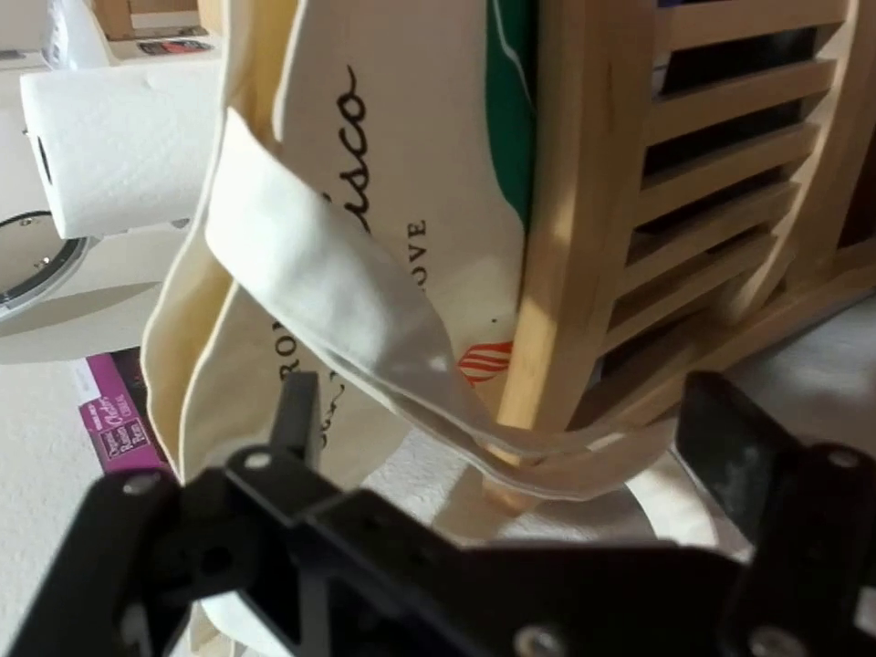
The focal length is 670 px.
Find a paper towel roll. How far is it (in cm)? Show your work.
Position in the image: (120, 121)
Opposite edges: (119, 66), (136, 226)
Apparent span = √((136 − 119)² + (226 − 66)²) = 161 px
Actual span ≈ 13.2 cm
Depth = focal length × actual span ÷ apparent span = 670 × 13.2 ÷ 161 = 54.9 cm
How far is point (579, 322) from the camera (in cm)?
37.0
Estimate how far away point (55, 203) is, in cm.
56.8
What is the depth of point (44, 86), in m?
0.532
